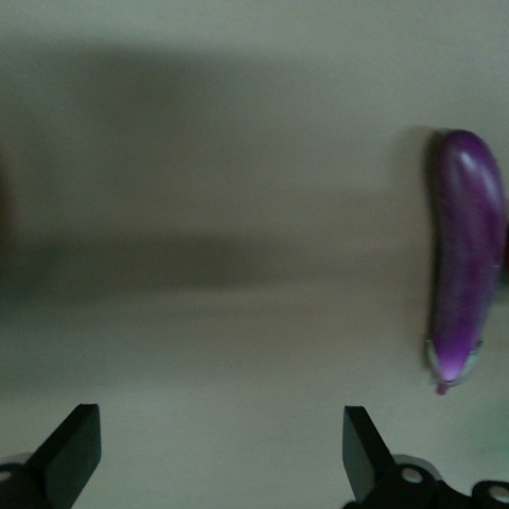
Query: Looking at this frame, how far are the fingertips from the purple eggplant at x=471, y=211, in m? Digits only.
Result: 0.204
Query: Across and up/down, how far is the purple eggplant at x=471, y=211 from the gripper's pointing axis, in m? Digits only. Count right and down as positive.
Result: (0.153, -0.084)
